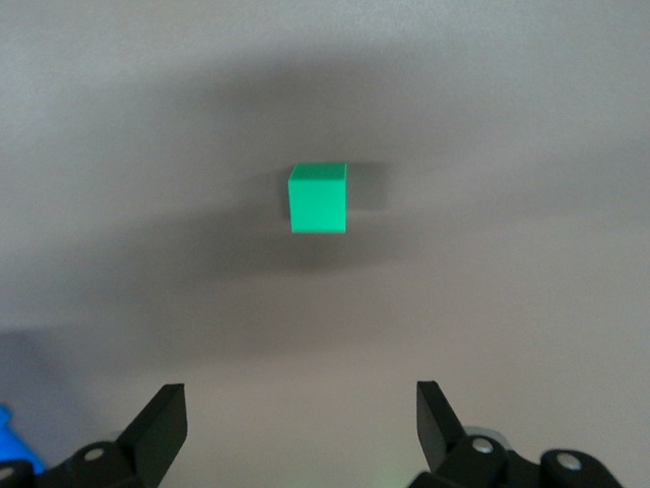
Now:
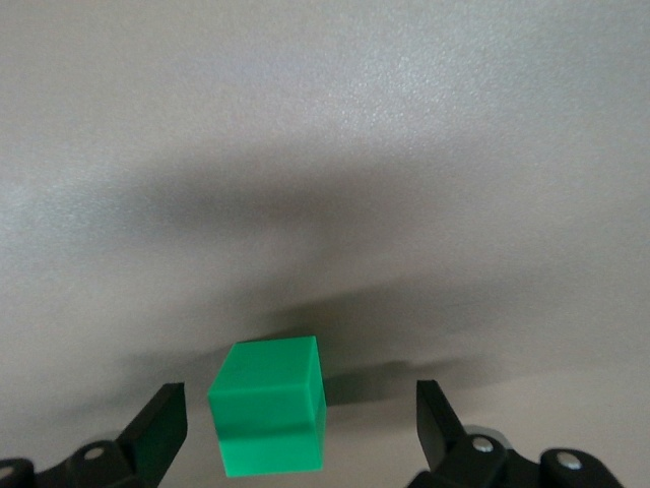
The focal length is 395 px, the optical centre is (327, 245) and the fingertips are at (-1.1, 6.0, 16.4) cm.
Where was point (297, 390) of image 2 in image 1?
[337, 183]
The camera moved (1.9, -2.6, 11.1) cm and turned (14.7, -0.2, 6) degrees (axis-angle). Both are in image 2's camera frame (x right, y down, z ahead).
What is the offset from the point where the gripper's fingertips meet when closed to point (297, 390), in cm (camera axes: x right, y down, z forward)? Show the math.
In image 1: (337, 183)
Lens distortion: small
With the camera's turn undone = (337, 183) rotated by (-14.7, 0.2, -6) degrees = (337, 284)
Shift in y = 284 - 390 = -106 px
Pixels from centre = 284 - 245 = 39 px
Depth = (focal length * move down - pixels from centre * move ahead) / shift = (395 * (-2.6) - 39 * 11.1) / (-106) = (-1027 - 432.9) / (-106) = -1459.9 / (-106) = 13.8 cm
Right of the camera = (x - centre x) * depth / focal length = (297 - 327) * 13.8 / 395 = -1.0 cm
Down from the camera = (y - centre y) * depth / focal length = (390 - 245) * 13.8 / 395 = 5.1 cm
Offset = (right, down, depth) - fingertips = (-1.0, 5.1, 13.8) - (-1.1, 6.0, 16.4) = (0.1, -0.9, -2.6) cm
Is that point where the fingertips would close? maybe
